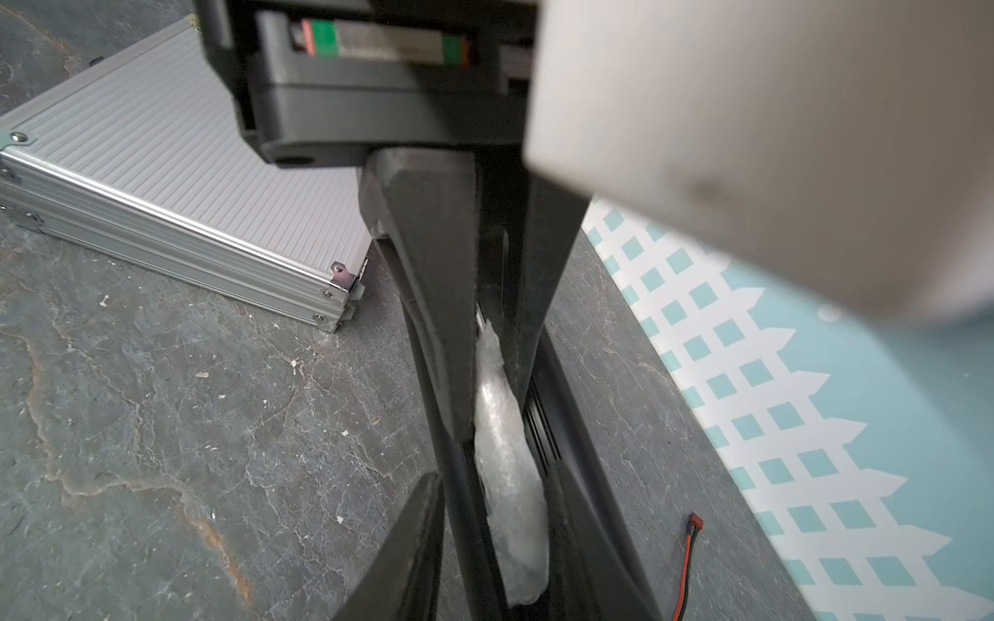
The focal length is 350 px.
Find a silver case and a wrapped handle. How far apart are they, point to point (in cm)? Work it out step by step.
Silver case: at (187, 161), depth ≈ 24.0 cm
Wrapped handle: at (510, 484), depth ≈ 9.3 cm
Difference across the image ≈ 25.4 cm
Depth difference = 24.0 - 9.3 = 14.7 cm
Distance = sqrt(difference across the image^2 + depth difference^2) = sqrt(25.4^2 + 14.7^2) = 29.3 cm
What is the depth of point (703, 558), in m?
0.388
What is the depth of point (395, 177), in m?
0.067
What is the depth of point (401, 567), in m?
0.062
